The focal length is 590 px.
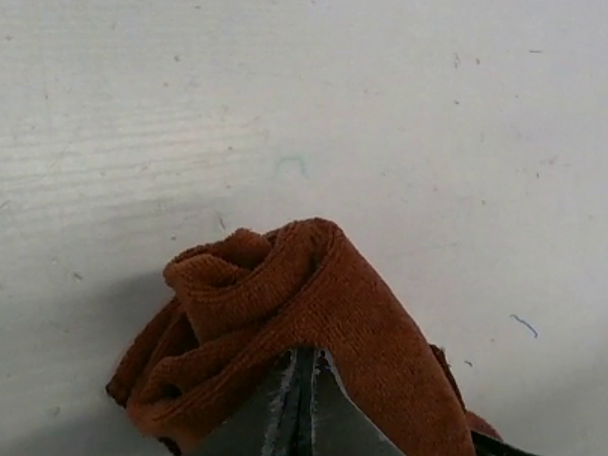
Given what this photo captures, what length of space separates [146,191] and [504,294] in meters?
0.179

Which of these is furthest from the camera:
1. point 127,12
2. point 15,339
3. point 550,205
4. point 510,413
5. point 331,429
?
point 550,205

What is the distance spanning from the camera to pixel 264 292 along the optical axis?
0.151 meters

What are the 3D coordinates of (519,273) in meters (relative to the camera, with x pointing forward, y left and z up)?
(0.289, -0.109, -0.023)

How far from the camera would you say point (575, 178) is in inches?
12.58

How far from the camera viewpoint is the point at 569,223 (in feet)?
1.031

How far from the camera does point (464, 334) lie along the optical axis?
0.868ft

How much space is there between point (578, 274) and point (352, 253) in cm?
20.5

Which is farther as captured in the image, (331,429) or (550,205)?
(550,205)

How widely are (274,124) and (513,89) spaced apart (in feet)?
0.470

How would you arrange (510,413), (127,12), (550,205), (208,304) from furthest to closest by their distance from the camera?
(550,205) → (510,413) → (127,12) → (208,304)

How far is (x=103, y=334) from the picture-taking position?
7.18 inches

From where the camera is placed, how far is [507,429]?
0.276 metres

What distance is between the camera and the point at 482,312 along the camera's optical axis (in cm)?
27.2

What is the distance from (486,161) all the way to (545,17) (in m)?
0.099

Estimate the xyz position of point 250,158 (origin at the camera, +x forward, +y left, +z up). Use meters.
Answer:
(0.214, 0.019, 0.025)

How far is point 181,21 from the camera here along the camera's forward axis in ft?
0.671

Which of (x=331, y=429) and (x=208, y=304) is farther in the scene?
(x=208, y=304)

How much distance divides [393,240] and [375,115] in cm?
5.3

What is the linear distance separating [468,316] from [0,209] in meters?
0.194

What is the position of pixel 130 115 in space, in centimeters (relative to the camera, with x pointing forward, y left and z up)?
(19.3, 5.5, 3.6)

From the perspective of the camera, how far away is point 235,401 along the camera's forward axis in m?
0.145

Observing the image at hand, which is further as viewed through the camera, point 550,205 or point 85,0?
point 550,205
